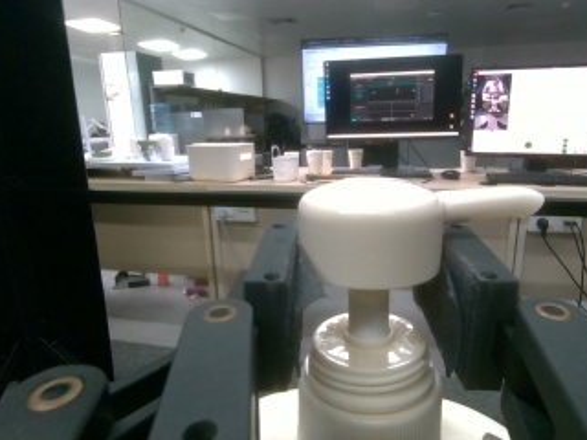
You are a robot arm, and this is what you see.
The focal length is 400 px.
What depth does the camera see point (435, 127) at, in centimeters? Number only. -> 172
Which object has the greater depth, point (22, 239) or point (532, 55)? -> point (532, 55)
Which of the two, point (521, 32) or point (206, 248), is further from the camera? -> point (521, 32)
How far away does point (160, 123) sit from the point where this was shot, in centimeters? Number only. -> 428
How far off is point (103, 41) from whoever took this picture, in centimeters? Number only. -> 414
